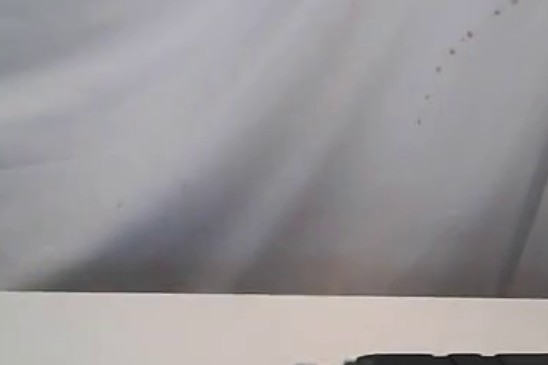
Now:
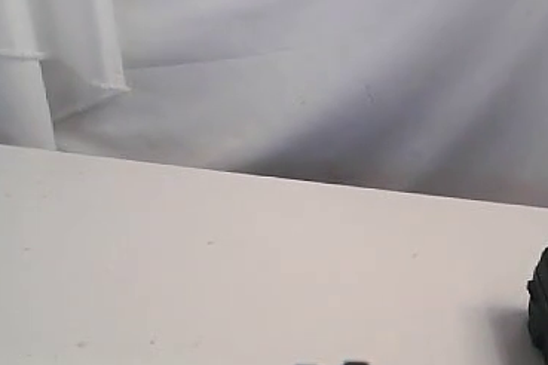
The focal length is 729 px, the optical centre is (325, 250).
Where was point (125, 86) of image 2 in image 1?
out of view
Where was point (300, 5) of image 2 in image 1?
[106, 110]
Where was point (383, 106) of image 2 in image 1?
[202, 201]
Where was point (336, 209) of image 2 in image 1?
[157, 323]
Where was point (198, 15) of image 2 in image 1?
out of view
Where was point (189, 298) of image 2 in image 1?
out of view
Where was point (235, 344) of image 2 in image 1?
out of view
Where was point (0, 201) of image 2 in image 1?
out of view
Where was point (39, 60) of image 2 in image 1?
out of view
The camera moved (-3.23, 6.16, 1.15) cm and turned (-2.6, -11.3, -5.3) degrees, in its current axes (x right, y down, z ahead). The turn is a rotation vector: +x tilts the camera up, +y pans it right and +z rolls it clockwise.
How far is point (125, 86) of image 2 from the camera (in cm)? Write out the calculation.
Match in image 1: out of view, so can't triangulate
Depth by eye ≈ 78.2 cm
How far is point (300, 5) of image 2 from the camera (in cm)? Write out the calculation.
Match in image 1: (106, 110)
Lens distortion: small
With the camera's turn undone = (106, 110) rotated by (2.6, 11.3, 5.3) degrees = (269, 68)
Shift in y = 68 - 5 = 63 px
Pixels from centre = 68 - 250 = -182 px
Depth = (focal length × move down - pixels from centre × move ahead) / shift = (729 × 6.16 - (-182) × 1.15) / 63 = (4490.64 - (-209.3)) / 63 = 4699.94 / 63 = 74.6 cm
